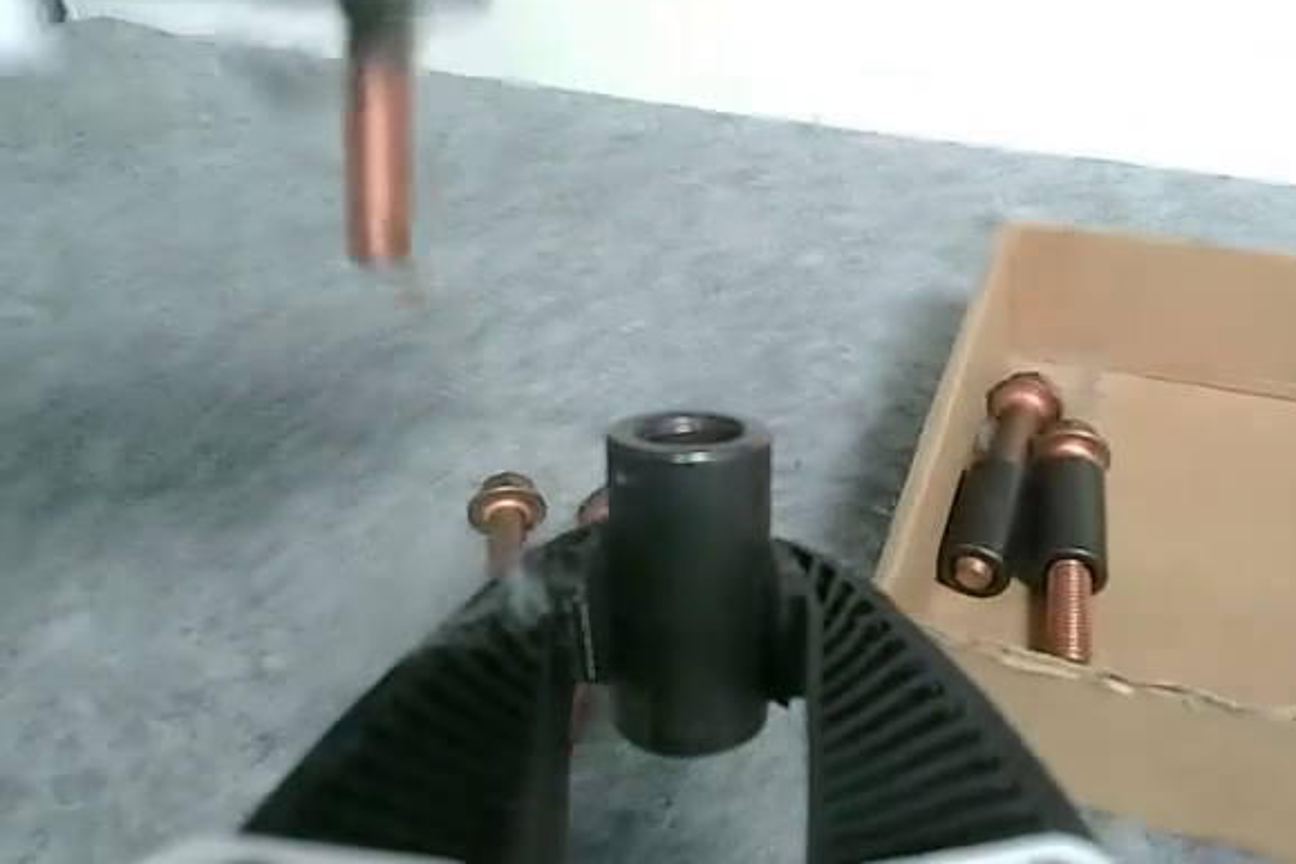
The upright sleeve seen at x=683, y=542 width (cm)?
2.1
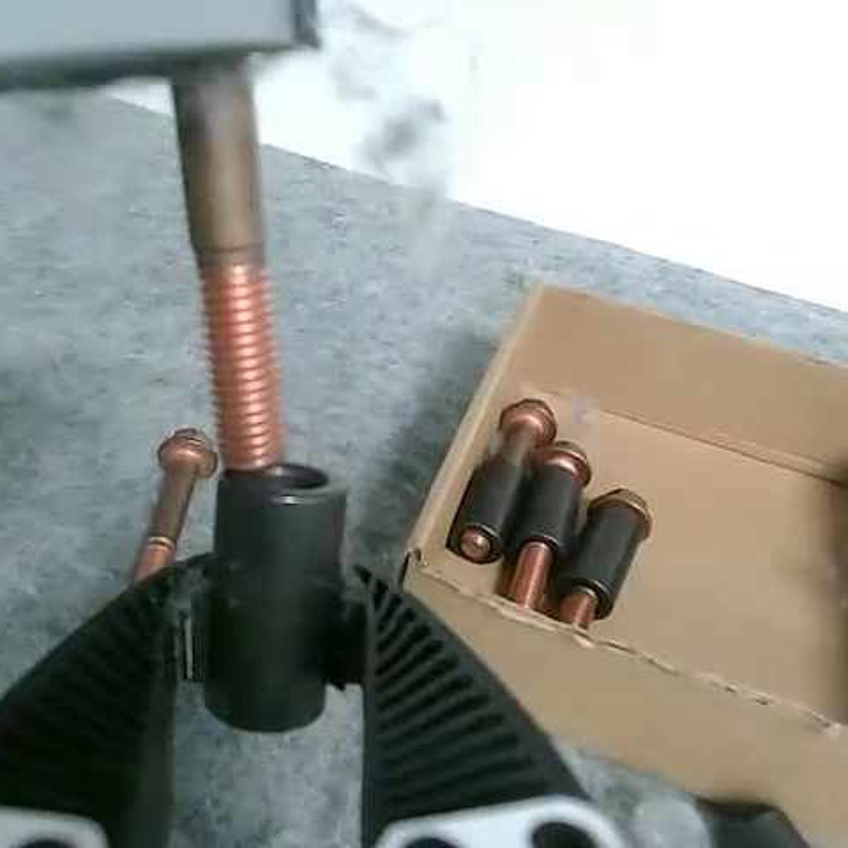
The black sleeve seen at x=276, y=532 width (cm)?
2.0
